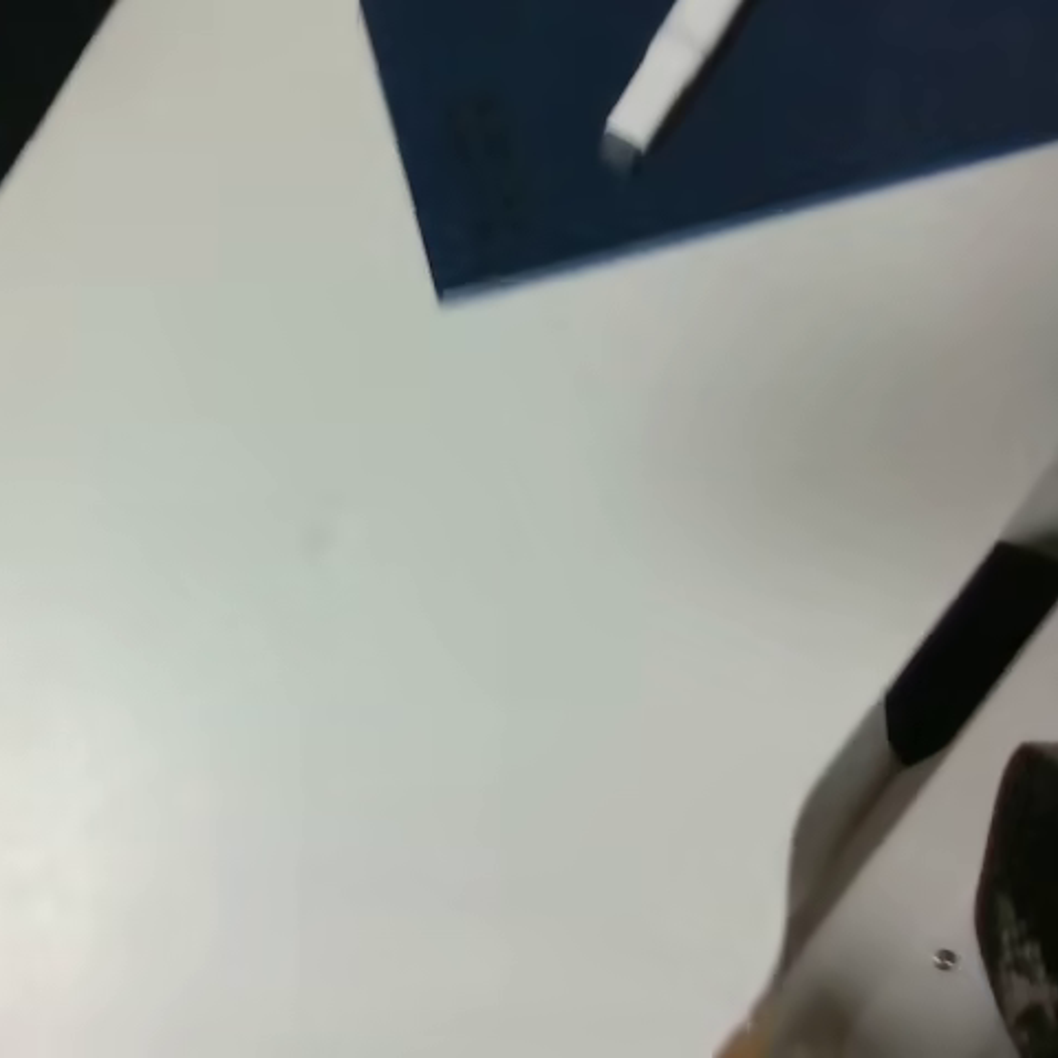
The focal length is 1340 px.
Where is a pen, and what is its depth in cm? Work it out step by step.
Pixel: (673, 78)
Edges: (642, 60), (687, 88)
Apparent span = sqrt((687 - 642)**2 + (88 - 60)**2) = 53 px
Real span ~ 1.5 cm
Depth = focal length * real span / apparent span = 1340 * 1.5 / 53 = 37.9 cm
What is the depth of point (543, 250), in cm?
40.6
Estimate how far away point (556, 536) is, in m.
0.407
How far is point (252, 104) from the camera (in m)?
0.415
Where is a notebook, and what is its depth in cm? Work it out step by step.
Pixel: (715, 109)
Edges: (400, 150), (1019, 150)
Apparent span = 1019 - 400 = 619 px
Real span ~ 18.2 cm
Depth = focal length * real span / apparent span = 1340 * 18.2 / 619 = 39.4 cm
